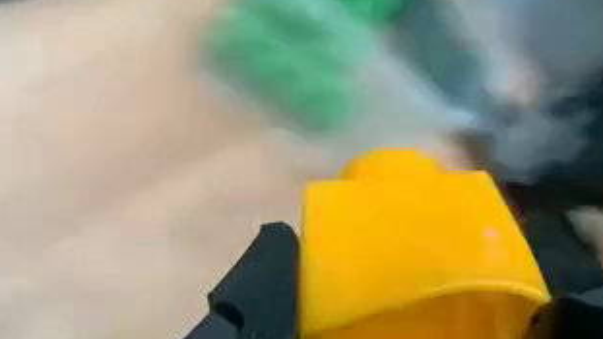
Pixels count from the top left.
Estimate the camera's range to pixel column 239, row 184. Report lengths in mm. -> 459 millimetres
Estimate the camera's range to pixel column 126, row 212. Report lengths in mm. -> 401 millimetres
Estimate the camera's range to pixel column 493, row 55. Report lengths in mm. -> 442 millimetres
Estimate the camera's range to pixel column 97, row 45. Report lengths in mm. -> 429 millimetres
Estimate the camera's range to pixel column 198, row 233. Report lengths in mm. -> 426 millimetres
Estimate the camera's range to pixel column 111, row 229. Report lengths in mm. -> 390 millimetres
